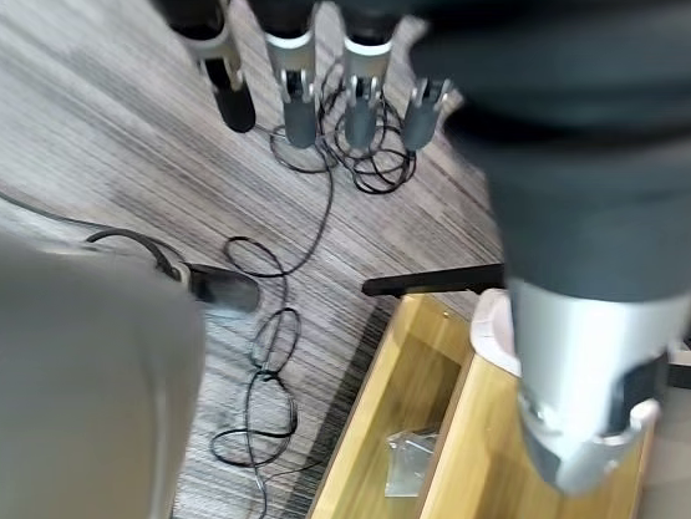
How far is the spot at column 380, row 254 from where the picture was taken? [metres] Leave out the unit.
0.718
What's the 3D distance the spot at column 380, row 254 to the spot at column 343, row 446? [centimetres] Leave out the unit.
33.3
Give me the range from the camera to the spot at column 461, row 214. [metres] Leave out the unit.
0.812
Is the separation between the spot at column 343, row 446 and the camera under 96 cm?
Yes.
